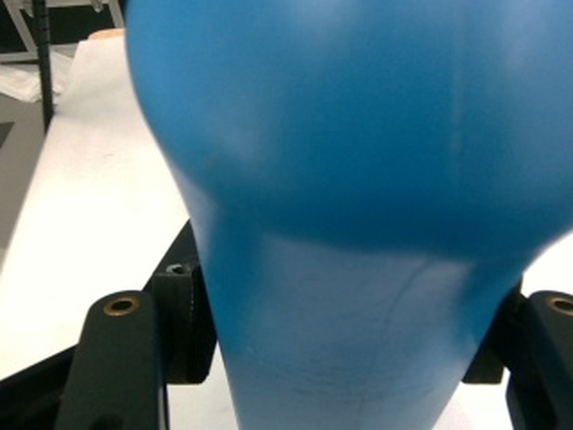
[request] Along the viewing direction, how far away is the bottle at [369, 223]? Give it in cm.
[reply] 4.3 cm.
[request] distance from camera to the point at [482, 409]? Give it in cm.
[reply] 19.8 cm.
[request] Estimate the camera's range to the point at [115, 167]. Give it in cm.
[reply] 33.4 cm.
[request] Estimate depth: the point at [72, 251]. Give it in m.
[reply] 0.271 m.
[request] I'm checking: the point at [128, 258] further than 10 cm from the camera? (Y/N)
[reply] Y.
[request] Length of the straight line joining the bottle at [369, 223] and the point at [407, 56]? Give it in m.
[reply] 0.017 m.
